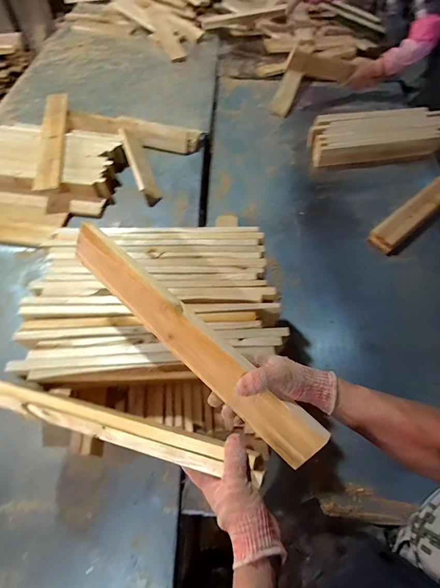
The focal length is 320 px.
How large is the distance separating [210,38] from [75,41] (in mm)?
820

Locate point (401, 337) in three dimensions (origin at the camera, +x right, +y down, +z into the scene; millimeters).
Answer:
(530, 126, 931)

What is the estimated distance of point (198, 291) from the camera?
2.193ft

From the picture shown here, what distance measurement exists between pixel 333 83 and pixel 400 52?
294mm

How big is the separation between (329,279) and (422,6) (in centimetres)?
122.0

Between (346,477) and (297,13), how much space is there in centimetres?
203.8

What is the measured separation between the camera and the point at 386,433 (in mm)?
411

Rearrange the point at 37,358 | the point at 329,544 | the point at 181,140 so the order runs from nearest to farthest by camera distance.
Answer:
the point at 329,544
the point at 37,358
the point at 181,140

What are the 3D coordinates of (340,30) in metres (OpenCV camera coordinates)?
(0.677, -1.475, 1.786)

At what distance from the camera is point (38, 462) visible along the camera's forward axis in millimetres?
702

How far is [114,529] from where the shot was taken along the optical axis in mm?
654

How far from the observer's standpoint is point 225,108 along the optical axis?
4.793 feet

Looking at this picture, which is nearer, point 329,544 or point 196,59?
point 329,544

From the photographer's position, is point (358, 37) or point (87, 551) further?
point (358, 37)

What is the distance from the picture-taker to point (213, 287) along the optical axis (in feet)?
2.215

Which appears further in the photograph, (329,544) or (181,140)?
(181,140)

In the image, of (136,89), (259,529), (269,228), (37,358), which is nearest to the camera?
(259,529)

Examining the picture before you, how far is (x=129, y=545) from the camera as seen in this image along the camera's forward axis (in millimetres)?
638

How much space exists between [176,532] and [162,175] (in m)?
1.084

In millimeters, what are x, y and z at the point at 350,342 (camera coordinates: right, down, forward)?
(364, 135, 891)

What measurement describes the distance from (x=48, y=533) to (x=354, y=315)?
934 millimetres

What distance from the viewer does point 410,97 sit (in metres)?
1.481

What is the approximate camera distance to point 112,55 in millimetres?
1715
